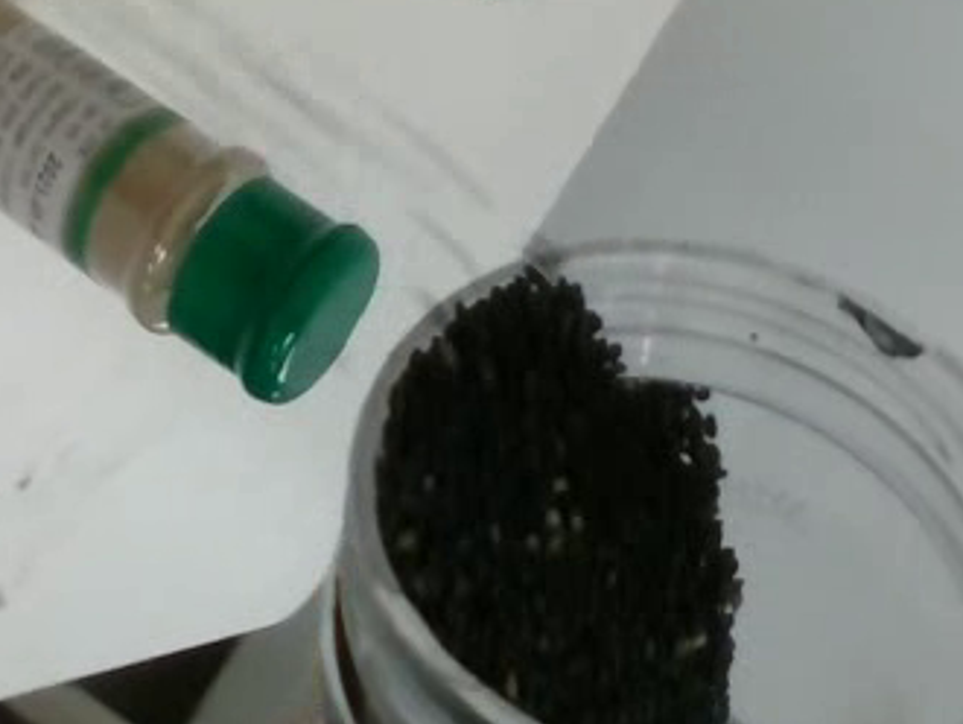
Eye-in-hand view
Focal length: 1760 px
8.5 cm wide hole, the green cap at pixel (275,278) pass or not yes
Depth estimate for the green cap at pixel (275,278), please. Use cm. approximately 30.6 cm
